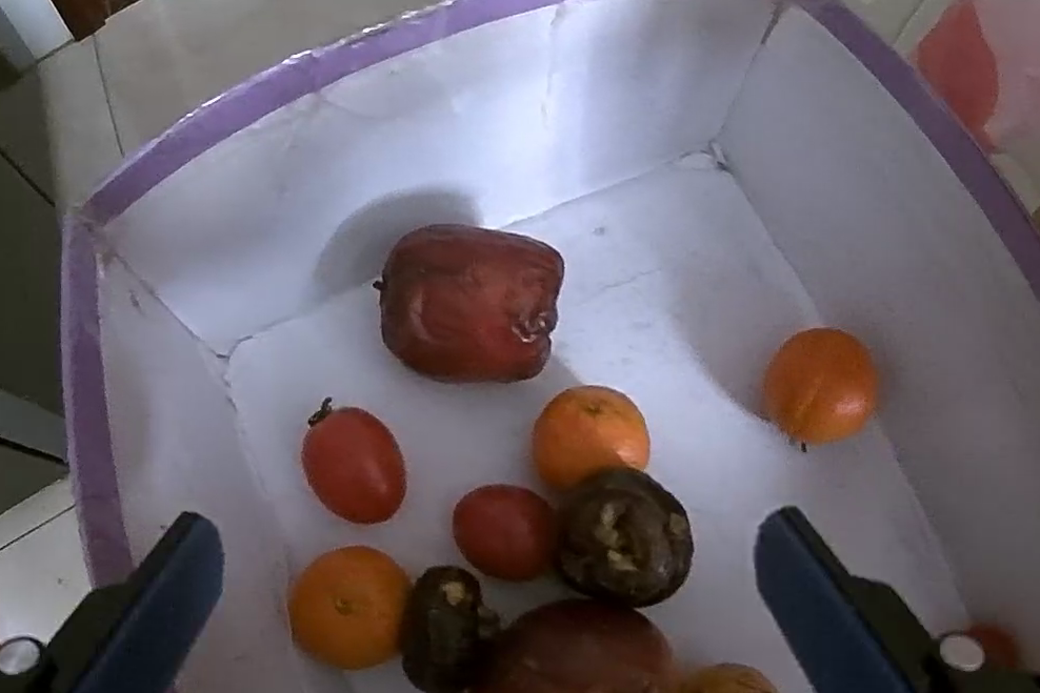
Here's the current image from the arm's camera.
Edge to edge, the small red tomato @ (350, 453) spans 1.4 inches.
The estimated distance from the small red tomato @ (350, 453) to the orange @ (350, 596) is 1.8 inches.
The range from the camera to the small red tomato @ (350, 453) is 8.0 inches.
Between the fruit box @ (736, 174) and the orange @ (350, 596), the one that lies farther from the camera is the fruit box.
